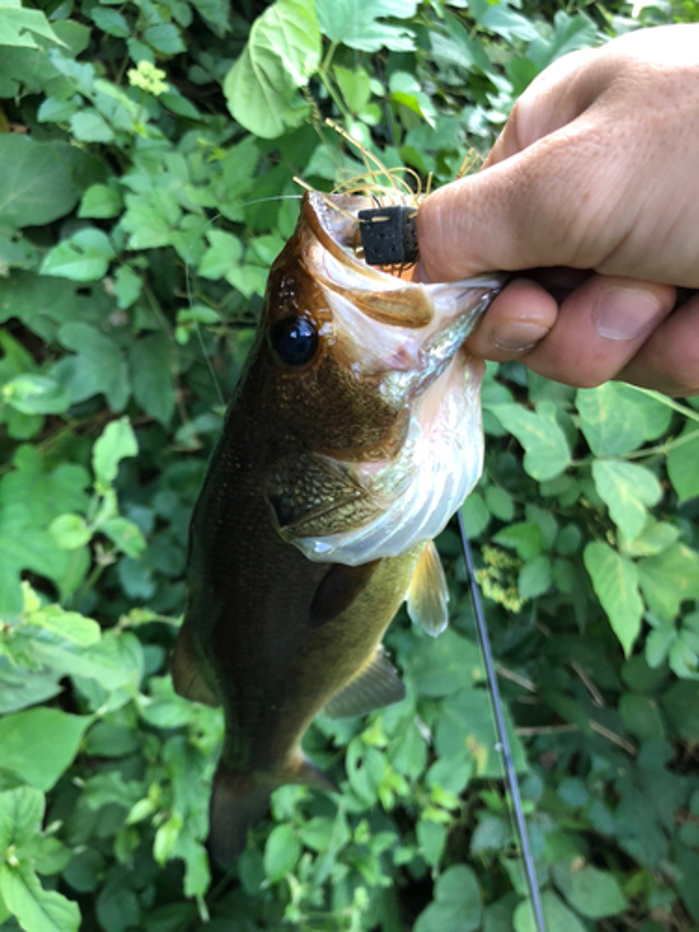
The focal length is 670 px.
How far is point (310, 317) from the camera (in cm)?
15.0
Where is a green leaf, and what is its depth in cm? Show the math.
Pixel: (616, 591)
Endpoints: (595, 541), (632, 645)
Apparent size = √((632 − 595)² + (645 − 541)²) = 110 px
Real size ≈ 4.5 cm
Depth = focal length × real size ÷ apparent size = 670 × 4.5 ÷ 110 = 27.4 cm
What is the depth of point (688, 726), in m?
0.34
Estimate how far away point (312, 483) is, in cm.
17.3
